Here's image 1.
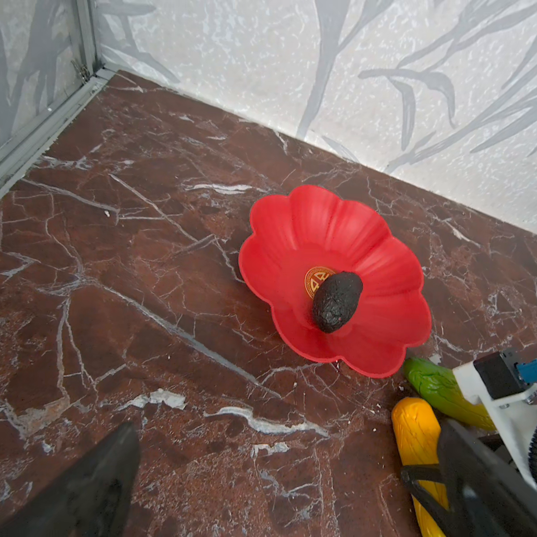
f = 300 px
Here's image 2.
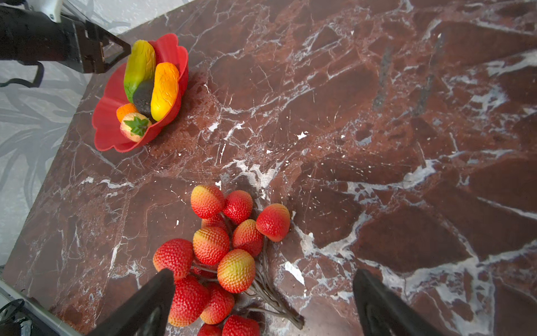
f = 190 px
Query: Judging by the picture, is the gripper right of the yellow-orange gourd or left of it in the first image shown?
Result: left
